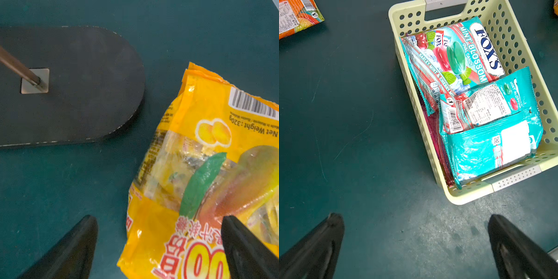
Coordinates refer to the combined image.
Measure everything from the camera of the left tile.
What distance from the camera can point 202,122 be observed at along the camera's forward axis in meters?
0.120

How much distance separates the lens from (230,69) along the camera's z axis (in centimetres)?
19.3

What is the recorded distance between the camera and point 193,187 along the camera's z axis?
0.390 ft

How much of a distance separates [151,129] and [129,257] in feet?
0.373

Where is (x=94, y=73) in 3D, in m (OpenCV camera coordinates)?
(-0.047, -0.066, 0.172)

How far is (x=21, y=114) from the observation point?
16.4 cm

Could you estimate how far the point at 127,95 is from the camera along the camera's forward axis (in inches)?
6.59

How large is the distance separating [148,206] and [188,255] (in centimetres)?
4.2

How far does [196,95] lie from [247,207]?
0.093 meters

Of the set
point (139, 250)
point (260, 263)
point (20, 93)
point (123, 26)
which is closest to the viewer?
point (260, 263)

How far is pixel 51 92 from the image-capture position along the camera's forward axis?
0.168m

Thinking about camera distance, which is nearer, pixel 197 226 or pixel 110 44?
pixel 197 226

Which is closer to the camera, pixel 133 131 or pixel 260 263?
pixel 260 263

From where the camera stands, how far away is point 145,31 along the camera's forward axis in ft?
0.668

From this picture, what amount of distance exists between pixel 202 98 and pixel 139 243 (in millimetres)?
114

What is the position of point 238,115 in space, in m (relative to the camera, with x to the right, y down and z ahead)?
(0.087, -0.019, 0.127)

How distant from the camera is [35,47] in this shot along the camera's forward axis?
0.583ft
